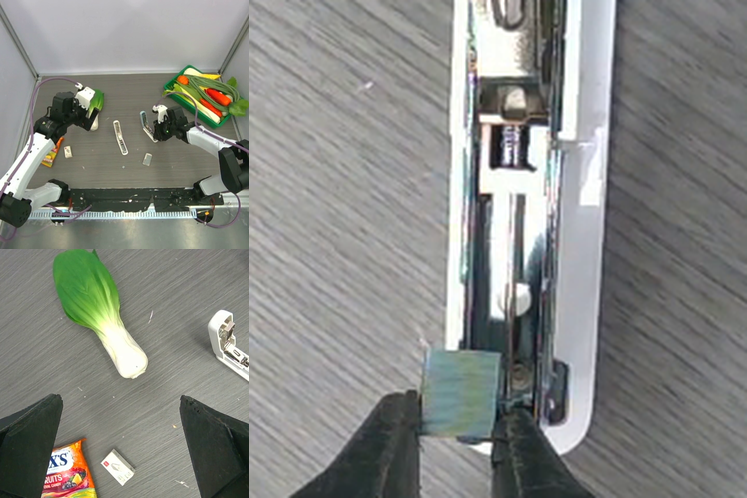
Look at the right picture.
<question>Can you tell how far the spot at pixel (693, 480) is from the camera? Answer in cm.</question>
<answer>About 18.0 cm from the camera.</answer>
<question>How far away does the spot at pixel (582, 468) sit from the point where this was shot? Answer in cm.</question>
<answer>Roughly 18.4 cm.</answer>
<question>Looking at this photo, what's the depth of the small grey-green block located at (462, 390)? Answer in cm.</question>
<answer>That's 14.6 cm.</answer>
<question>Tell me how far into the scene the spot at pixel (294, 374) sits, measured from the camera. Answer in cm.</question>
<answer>It's roughly 19.4 cm from the lens.</answer>
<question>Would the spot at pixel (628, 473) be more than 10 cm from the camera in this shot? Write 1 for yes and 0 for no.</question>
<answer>1</answer>
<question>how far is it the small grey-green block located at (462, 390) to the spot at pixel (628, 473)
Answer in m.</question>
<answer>About 0.054 m, straight-line.</answer>
